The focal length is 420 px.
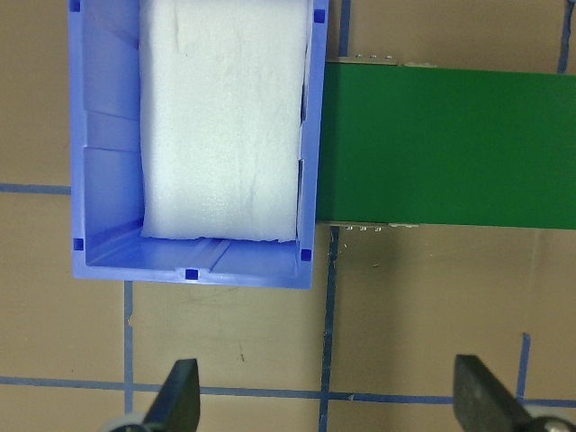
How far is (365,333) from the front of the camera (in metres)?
0.502

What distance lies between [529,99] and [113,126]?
39.3 centimetres

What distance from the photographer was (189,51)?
1.406ft

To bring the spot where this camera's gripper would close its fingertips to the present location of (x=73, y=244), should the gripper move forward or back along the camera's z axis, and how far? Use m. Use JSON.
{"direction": "forward", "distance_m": 0.185}

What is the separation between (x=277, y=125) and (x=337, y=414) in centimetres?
35.6

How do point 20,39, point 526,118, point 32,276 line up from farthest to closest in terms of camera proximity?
point 32,276
point 20,39
point 526,118

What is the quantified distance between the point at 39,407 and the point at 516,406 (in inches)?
22.85

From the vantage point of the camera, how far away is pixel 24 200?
48.1 cm

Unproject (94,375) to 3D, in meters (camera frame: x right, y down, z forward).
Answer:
(-0.240, 0.194, 0.510)

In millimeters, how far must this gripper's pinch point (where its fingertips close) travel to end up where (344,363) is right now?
370

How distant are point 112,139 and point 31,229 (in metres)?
0.191

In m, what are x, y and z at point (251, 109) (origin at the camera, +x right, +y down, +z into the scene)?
(-0.040, -0.113, 0.435)

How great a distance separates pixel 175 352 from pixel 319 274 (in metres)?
0.199

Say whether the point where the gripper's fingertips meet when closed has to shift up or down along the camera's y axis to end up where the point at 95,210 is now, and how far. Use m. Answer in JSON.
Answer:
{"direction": "up", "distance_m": 0.064}

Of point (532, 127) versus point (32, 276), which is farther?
point (32, 276)

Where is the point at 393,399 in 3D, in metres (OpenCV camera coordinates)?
(0.127, 0.223, 0.512)

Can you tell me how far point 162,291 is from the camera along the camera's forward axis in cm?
49.5

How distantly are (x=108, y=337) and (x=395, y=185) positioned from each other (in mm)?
379

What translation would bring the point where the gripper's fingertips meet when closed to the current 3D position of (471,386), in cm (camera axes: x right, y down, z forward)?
(4.4, -0.5, -3.0)

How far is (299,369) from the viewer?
508mm

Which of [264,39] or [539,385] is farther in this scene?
[539,385]

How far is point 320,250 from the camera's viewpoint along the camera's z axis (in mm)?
488

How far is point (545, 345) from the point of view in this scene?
1.653 feet

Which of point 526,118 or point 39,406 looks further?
point 39,406

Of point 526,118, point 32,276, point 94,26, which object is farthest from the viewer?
point 32,276

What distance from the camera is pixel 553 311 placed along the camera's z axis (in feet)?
1.634

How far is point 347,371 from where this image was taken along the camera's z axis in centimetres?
50.8
